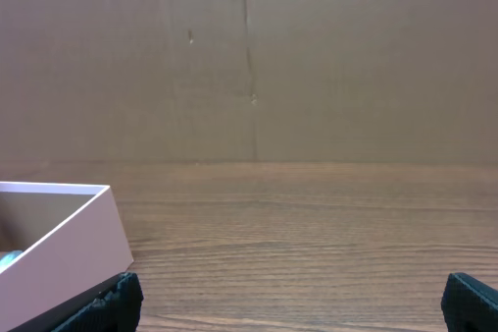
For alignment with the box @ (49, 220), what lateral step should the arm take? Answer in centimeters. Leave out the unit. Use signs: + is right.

-28.3

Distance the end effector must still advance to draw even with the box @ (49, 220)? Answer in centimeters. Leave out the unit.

24.3

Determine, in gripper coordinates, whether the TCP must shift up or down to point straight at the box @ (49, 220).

down

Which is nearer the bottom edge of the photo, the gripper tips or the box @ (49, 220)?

the gripper tips

